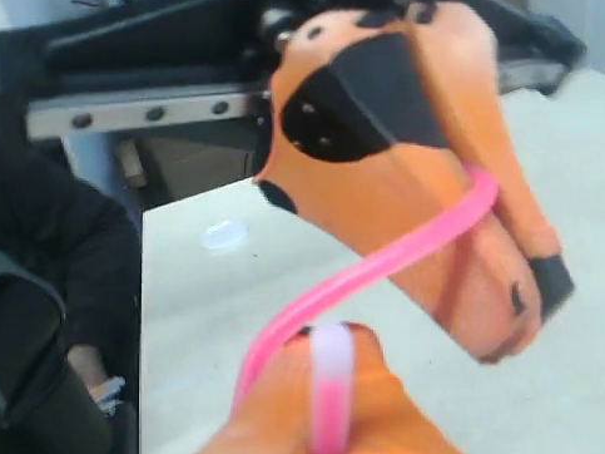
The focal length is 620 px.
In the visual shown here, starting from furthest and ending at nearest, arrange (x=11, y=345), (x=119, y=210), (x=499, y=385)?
(x=119, y=210) → (x=499, y=385) → (x=11, y=345)

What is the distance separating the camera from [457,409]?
19.14 inches

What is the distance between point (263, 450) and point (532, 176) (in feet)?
2.55

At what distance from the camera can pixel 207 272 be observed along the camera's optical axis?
2.510 ft

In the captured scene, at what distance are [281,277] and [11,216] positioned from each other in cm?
52.2

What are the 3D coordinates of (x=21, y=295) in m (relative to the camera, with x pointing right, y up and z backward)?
(-0.197, -0.048, -0.449)

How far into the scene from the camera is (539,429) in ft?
1.48

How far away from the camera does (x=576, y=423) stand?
0.45 m

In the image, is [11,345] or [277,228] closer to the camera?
[11,345]

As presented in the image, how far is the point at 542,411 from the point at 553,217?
0.29 meters

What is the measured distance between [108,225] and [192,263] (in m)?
0.35

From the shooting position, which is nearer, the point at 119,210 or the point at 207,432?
the point at 207,432

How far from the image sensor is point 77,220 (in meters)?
1.05

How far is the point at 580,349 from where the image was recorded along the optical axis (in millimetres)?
509

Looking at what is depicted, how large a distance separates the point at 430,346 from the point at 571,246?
20.5 cm

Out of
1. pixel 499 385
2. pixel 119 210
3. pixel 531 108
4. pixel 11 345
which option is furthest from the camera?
pixel 119 210

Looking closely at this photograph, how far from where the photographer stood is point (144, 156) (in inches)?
87.89

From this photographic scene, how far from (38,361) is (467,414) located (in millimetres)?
315

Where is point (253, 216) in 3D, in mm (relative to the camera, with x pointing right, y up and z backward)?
(-69, 15, -873)

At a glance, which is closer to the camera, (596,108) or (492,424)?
(492,424)

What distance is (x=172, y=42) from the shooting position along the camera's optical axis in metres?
0.20

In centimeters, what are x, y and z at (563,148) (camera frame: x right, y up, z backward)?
(35.7, 10.7, -83.3)

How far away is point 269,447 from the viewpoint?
0.250ft
